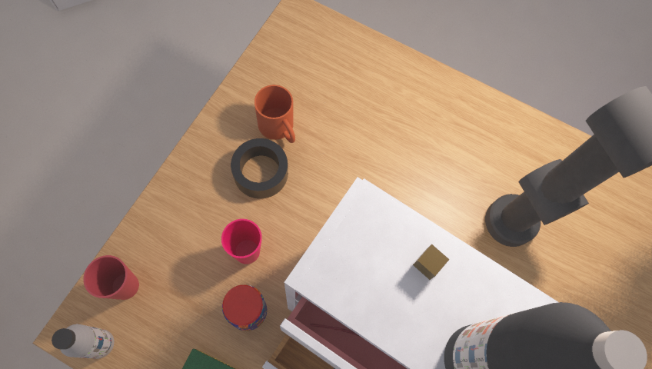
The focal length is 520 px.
**So how far away from us is the mug located at (x=275, y=107) in this picture?**
about 109.3 centimetres

**Give an estimate of the distance between pixel (x=0, y=18) and the block located at (x=430, y=262).**
about 212.0 centimetres

**In this photo, does the block located at (x=430, y=262) lie less than 140 centimetres from the point the shot was taken from? (Y/N)**
Y

**quick check: the cup located at (x=110, y=279) or pixel (x=331, y=233) closer to cam?**
pixel (x=331, y=233)

**Give me the difference in range between pixel (x=85, y=194) and pixel (x=243, y=233), the first being farther.**
about 85.6 centimetres

**Pixel (x=593, y=367) and pixel (x=184, y=18): which is further from the camera?**
pixel (x=184, y=18)

**what's the gap in depth from pixel (x=374, y=242) to pixel (x=0, y=18)**
about 134.4 centimetres

